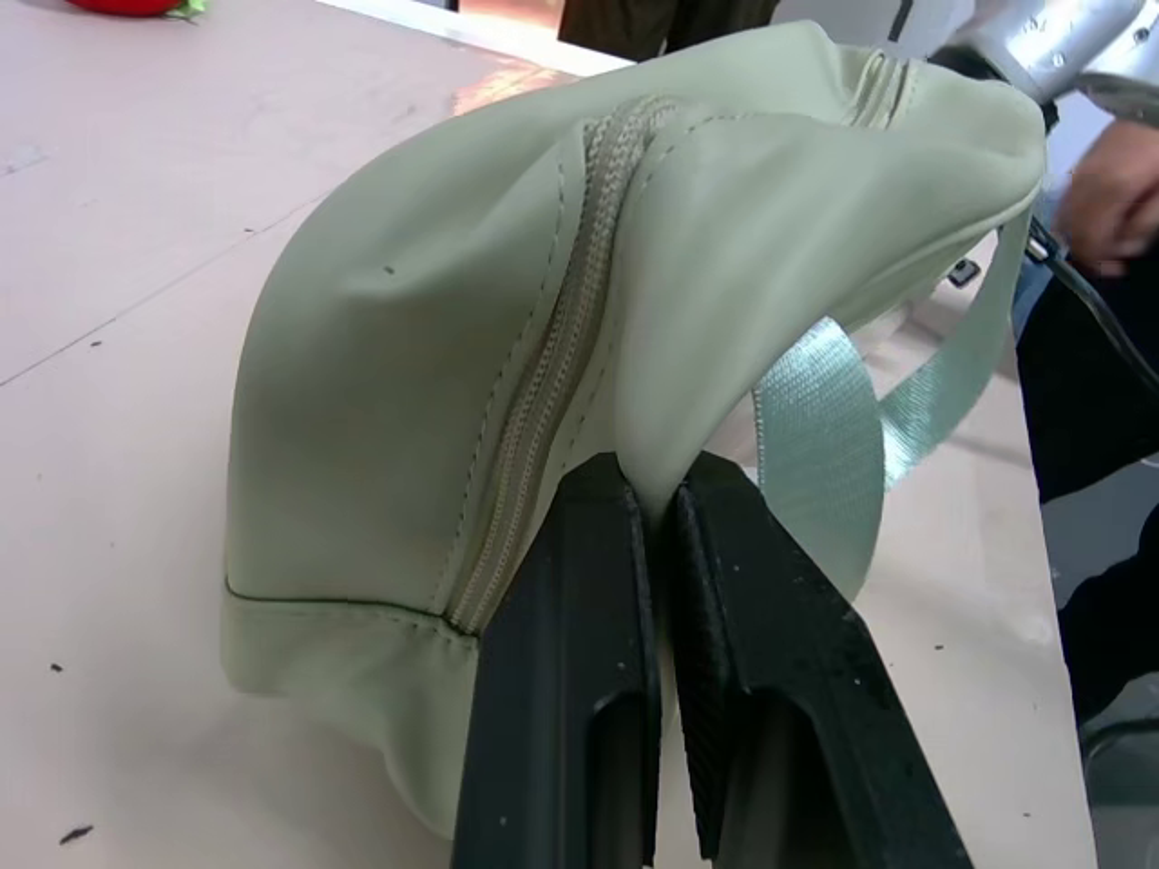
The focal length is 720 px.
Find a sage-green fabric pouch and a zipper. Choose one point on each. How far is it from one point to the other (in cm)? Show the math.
Sage-green fabric pouch: pixel (562, 279), depth ≈ 9.8 cm
Zipper: pixel (618, 140), depth ≈ 9.7 cm
Offset in the image plane ≈ 2.0 cm
Depth offset = 9.8 - 9.7 = 0.1 cm
Total distance = √(offset in the image plane² + depth offset²) = √(2.0² + 0.1²) = 2.0 cm
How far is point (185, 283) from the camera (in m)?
0.30
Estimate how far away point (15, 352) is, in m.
0.25
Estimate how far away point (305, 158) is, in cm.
40.9
